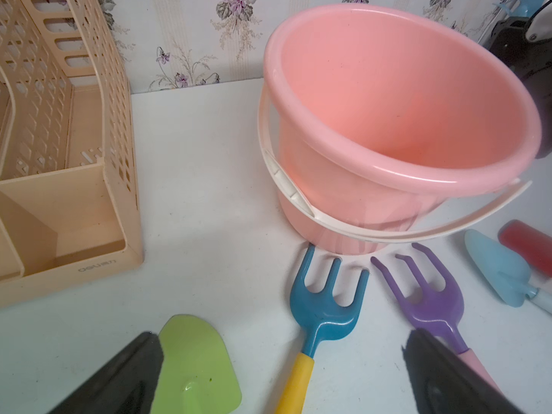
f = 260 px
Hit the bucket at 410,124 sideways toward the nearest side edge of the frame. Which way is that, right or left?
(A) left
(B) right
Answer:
(B) right
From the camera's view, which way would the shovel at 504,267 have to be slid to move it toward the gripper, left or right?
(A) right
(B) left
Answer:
(B) left
